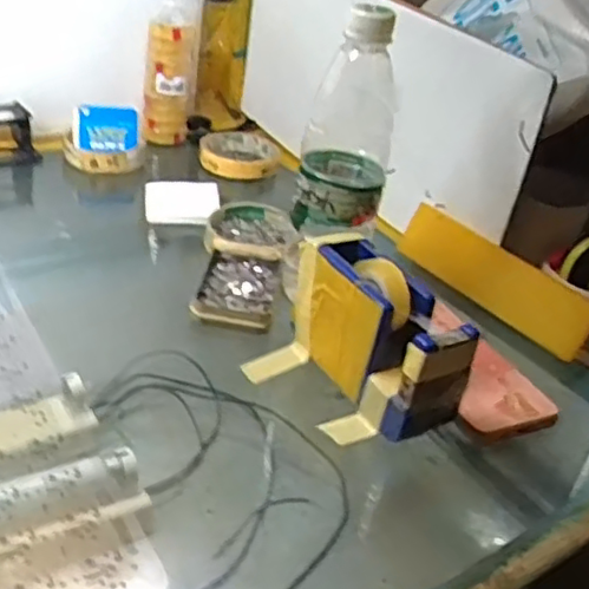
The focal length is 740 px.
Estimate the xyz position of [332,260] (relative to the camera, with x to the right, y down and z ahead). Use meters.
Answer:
(0.025, -0.023, 0.497)

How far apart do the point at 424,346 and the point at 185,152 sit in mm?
518

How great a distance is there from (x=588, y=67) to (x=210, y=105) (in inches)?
19.18

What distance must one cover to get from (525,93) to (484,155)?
0.215 ft

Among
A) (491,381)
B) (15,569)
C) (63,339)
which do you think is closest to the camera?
(15,569)

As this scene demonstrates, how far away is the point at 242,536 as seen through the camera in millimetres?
600

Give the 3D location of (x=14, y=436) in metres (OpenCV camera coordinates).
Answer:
(-0.161, 0.082, 0.423)

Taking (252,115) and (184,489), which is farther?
(252,115)

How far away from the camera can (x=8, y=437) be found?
422 mm

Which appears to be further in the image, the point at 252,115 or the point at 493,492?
the point at 252,115

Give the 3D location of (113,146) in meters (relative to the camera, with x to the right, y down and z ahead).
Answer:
(-0.188, -0.153, 0.757)

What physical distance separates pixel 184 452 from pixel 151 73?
1.362 ft

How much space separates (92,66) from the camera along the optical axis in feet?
2.575

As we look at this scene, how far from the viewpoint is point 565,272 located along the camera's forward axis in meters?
0.629

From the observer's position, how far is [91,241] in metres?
0.802

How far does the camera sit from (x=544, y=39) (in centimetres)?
62.4

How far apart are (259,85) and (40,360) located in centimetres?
52.7

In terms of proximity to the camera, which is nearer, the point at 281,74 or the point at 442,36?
the point at 442,36

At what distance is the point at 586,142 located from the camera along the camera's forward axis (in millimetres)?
689

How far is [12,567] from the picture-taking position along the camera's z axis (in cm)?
35.4

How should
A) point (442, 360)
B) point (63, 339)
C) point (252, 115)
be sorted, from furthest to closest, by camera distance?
point (252, 115) → point (63, 339) → point (442, 360)

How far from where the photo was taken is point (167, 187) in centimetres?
72.2

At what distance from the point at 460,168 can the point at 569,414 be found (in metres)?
0.228
